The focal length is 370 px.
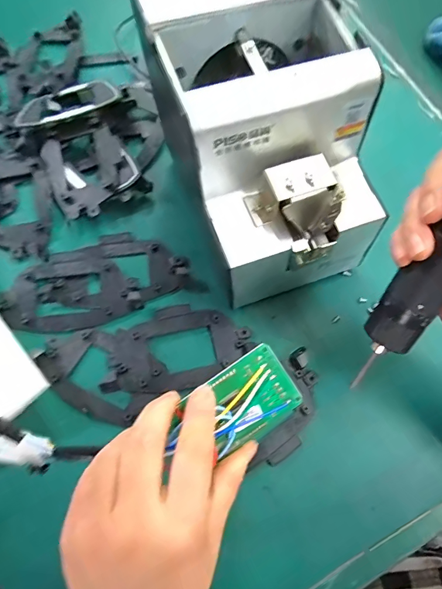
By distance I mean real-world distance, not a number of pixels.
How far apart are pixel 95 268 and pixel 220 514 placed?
0.763 ft

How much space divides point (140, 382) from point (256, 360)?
117mm

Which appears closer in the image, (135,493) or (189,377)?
(135,493)

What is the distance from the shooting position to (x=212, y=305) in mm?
329

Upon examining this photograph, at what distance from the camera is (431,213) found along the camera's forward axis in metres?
0.194

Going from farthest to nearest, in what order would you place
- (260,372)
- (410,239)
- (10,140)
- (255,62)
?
(10,140), (255,62), (260,372), (410,239)

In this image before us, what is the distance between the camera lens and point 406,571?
32.3 cm

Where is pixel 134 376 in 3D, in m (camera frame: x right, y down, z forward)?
(-0.067, 0.069, 0.306)

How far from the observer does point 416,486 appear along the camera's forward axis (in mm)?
277

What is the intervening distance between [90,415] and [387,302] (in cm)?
23.8

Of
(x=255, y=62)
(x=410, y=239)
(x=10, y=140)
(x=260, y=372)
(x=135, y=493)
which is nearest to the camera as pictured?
(x=135, y=493)

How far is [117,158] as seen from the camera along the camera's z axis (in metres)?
0.383

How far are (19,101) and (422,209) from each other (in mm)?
422

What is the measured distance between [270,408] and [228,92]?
0.190m

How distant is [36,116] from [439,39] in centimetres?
43.6

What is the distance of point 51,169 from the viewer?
395 mm

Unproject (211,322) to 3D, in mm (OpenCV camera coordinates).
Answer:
(-6, 27, 325)

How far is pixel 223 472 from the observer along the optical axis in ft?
0.711

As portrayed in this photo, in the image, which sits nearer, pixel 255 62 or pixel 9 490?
pixel 255 62

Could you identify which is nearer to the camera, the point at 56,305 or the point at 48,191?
the point at 56,305

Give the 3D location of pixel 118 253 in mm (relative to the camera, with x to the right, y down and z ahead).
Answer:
(-89, -33, 357)

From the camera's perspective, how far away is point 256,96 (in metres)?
0.233

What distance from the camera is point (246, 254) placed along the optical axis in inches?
10.29
